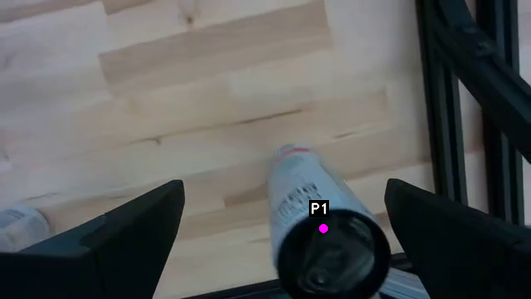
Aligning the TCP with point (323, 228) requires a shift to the right.
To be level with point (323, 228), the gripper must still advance 1.2 centimeters.
